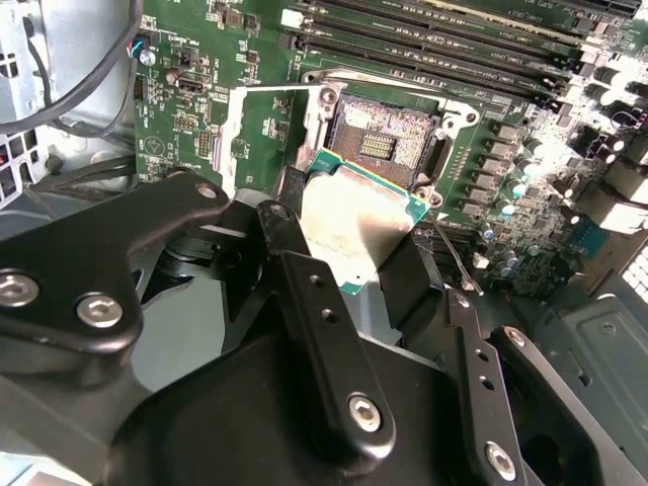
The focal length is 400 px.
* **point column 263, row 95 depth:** 8.8 inches
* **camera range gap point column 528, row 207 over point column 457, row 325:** 6.1 inches
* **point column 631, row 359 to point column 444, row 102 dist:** 6.8 inches
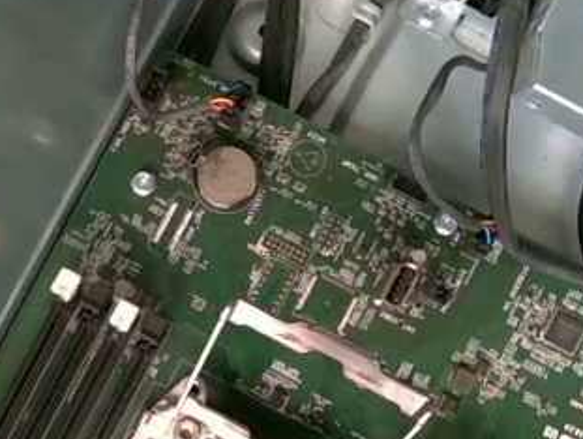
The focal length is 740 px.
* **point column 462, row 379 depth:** 9.5 inches
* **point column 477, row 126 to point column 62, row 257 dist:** 5.9 inches
